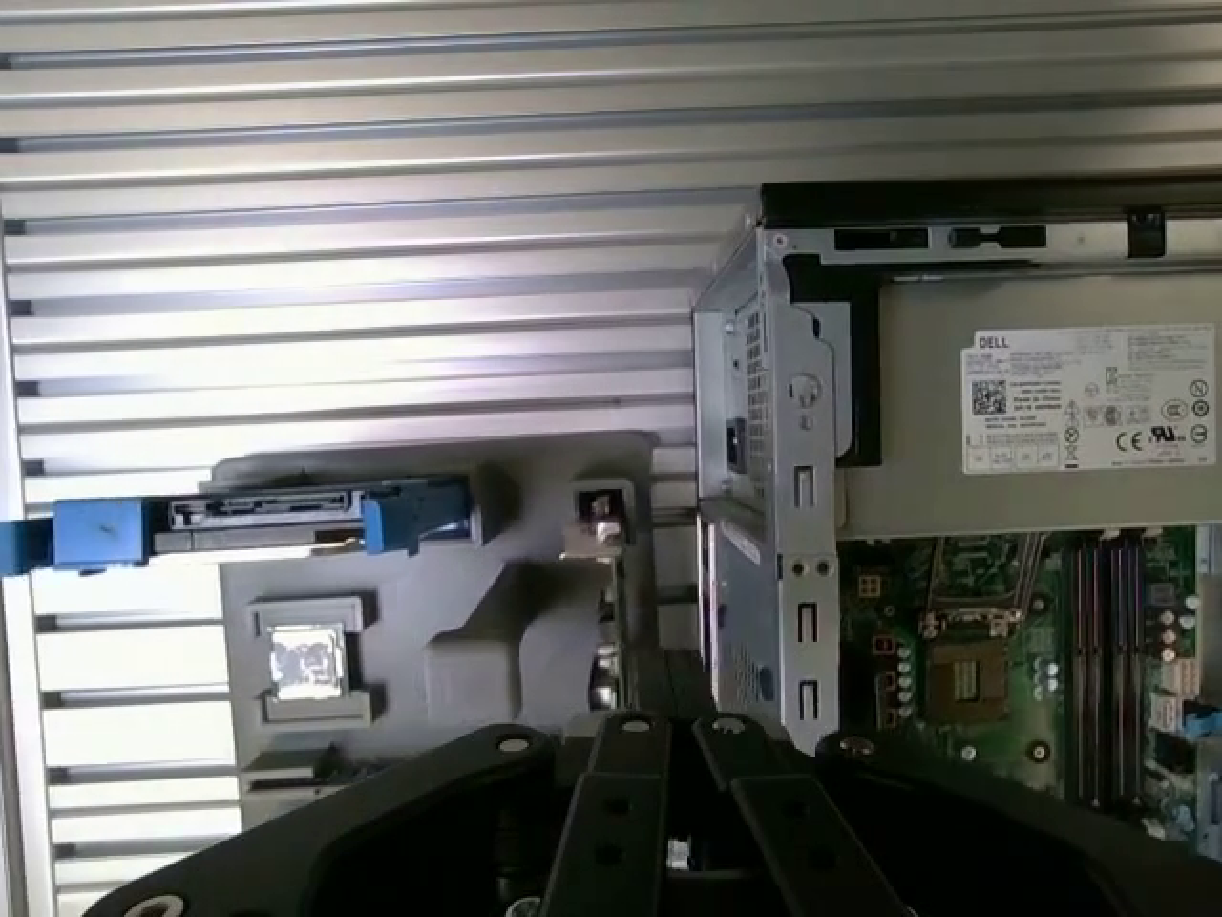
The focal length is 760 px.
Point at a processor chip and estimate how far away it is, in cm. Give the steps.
Position in the image: (308, 660)
Opposite edges: (306, 624), (309, 699)
Size in the image = √((309 − 306)² + (699 − 624)²) = 75 px
Real size ≈ 3.6 cm
Depth = focal length × real size / size in the image = 760 × 3.6 / 75 = 36.5 cm
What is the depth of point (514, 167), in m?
0.371
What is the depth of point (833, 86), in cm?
37.0
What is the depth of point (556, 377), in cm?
37.6
